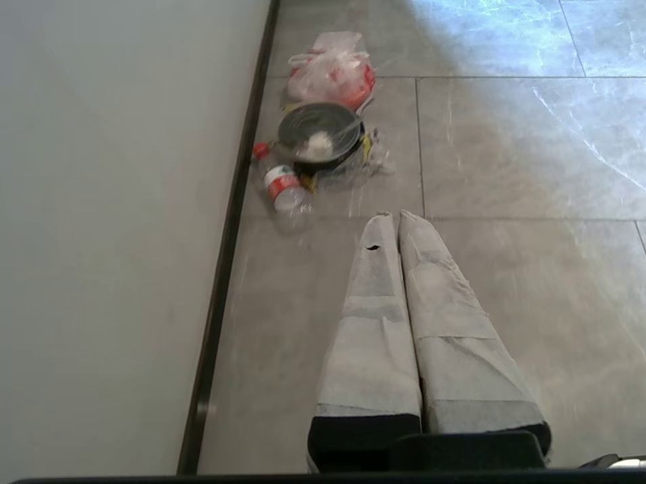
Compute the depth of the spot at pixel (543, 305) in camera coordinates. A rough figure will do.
That's 29 inches.

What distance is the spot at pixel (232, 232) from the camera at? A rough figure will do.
About 34 inches from the camera.

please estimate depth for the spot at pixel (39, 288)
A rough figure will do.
Roughly 15 inches from the viewpoint.

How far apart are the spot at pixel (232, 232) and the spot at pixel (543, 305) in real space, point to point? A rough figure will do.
23 inches or so.

